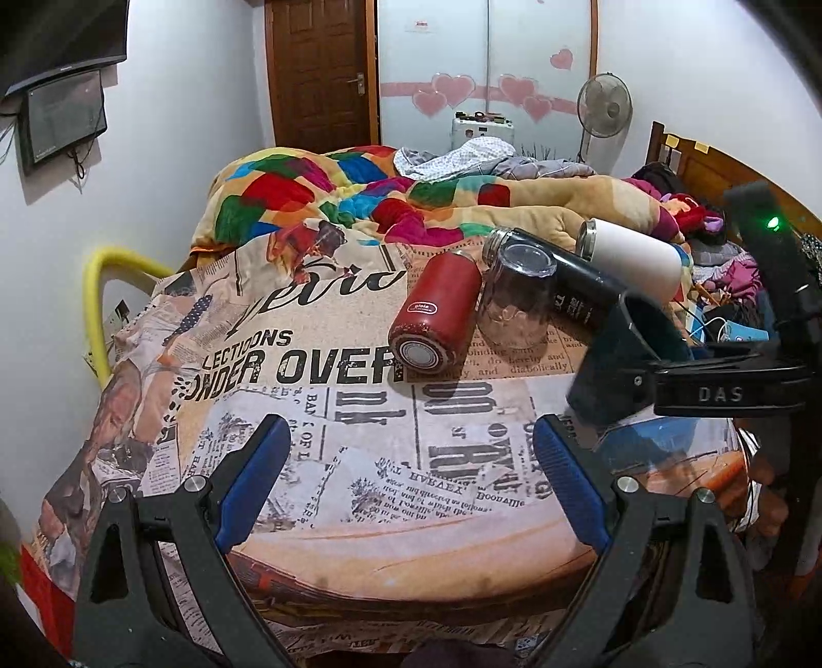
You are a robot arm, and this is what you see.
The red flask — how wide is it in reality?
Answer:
About 6.1 cm.
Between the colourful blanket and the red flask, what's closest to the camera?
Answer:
The red flask.
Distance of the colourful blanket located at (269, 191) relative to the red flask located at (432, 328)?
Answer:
About 61.1 cm.
